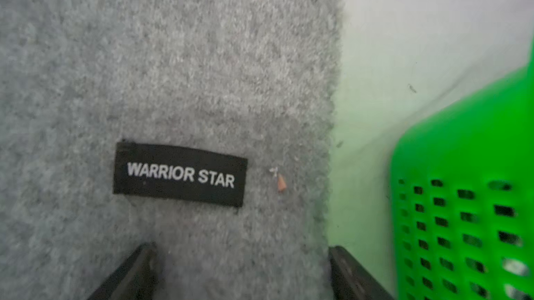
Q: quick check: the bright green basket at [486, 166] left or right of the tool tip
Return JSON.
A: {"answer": "right"}
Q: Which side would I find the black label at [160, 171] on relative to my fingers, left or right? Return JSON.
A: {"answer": "left"}
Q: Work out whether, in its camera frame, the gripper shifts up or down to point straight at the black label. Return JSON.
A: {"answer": "up"}
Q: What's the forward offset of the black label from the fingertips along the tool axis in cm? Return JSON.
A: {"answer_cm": 1.8}
